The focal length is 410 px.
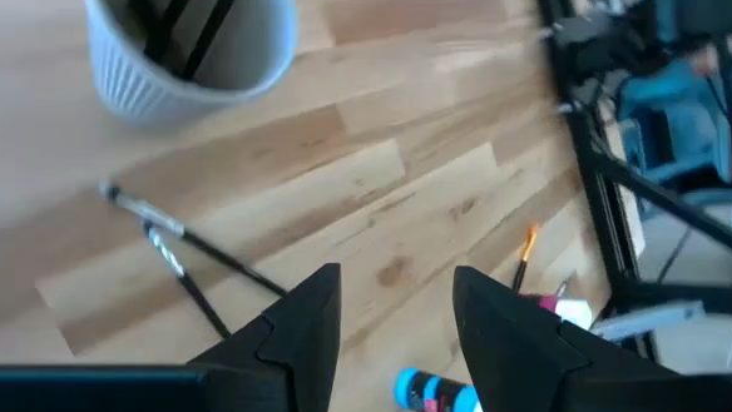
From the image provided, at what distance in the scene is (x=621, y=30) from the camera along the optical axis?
0.52 metres

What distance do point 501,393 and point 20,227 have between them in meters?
0.24

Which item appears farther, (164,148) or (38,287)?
(164,148)

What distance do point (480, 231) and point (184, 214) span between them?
1.005 feet

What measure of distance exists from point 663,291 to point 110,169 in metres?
0.70

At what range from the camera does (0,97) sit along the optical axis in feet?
0.66

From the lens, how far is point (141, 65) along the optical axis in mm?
144

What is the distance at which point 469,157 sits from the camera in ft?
1.45

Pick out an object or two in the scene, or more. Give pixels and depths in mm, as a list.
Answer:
- ribbed cup (194,44): 207 mm

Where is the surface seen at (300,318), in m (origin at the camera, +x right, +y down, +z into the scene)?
(-0.012, 0.020, 0.072)

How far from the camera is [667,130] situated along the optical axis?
1.67 meters

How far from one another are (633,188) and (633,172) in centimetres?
2.3

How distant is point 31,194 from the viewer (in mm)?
205

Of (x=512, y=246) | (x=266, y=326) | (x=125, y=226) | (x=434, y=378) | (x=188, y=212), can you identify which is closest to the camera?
(x=266, y=326)

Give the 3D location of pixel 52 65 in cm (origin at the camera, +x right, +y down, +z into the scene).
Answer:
(-16.9, -7.6, 21.5)

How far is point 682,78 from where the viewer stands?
144.6 cm

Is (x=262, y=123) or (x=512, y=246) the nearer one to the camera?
(x=262, y=123)

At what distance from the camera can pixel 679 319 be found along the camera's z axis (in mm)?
571
